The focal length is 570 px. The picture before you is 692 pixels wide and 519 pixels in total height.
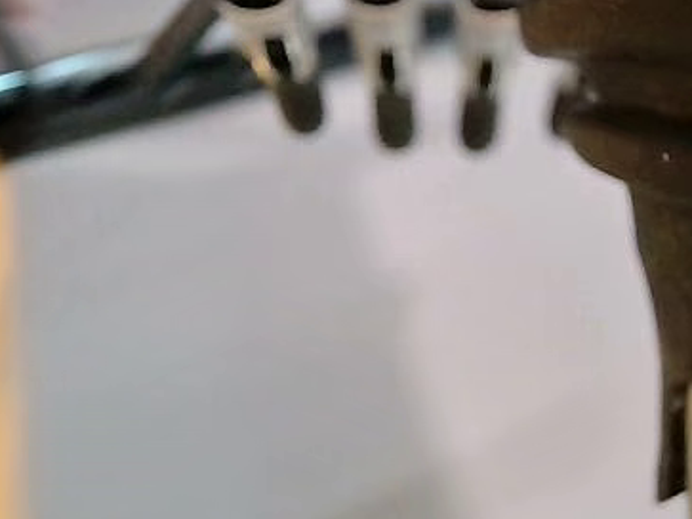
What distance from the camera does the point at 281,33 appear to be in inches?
6.06

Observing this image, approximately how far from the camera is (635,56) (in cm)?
5.6

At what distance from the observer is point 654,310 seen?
0.230 feet

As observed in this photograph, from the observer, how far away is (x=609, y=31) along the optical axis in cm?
5.7

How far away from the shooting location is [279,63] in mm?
167

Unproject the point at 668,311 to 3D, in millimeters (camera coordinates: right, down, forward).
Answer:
(39, 6, 66)

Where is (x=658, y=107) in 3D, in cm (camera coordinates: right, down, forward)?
(3.2, -1.6, 5.7)

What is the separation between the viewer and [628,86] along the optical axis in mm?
59

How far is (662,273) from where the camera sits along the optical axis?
0.07 metres

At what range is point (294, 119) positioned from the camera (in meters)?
0.20

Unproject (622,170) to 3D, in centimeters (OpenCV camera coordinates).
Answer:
(3.0, -1.0, 6.0)

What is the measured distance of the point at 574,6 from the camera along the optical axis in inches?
2.39
